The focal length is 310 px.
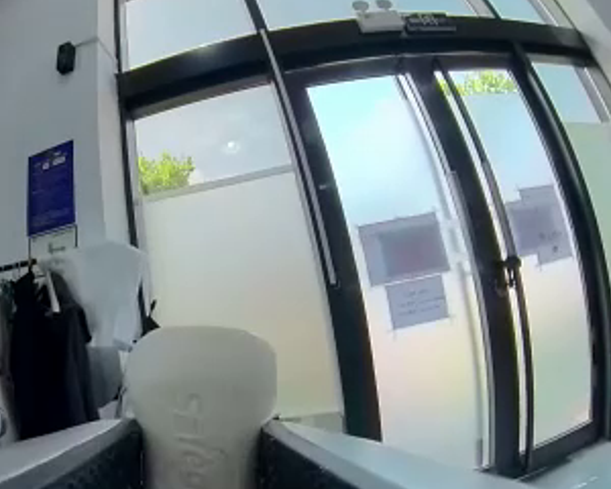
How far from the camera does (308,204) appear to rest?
1517 mm

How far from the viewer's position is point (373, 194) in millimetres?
1625

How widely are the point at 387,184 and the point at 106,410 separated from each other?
1.64 metres

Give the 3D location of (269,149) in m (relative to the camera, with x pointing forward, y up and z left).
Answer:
(1.666, 0.521, 0.180)

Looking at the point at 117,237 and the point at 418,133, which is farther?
the point at 418,133

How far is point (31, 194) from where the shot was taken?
111.5 centimetres

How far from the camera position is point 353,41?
172.6 cm

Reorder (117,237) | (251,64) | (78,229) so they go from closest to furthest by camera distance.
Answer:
(78,229) → (117,237) → (251,64)

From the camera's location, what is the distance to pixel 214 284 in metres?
1.48

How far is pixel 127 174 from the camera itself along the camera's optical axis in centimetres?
145.1

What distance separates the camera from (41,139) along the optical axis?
3.870 ft

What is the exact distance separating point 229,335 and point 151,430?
39 mm

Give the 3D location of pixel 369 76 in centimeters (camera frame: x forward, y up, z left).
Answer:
(178.0, 98.1, -41.5)

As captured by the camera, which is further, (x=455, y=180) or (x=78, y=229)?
(x=455, y=180)

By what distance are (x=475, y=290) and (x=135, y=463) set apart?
176.9 cm

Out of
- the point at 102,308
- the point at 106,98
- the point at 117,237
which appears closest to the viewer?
the point at 102,308

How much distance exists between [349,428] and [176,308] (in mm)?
1035

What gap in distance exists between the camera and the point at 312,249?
5.139 ft

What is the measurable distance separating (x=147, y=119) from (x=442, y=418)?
7.712 feet

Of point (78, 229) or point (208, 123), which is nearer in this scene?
point (78, 229)

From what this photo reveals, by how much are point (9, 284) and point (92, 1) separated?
191.2cm

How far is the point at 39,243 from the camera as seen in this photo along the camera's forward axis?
3.506ft

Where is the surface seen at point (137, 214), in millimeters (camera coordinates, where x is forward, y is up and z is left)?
(1446, 174, 871)
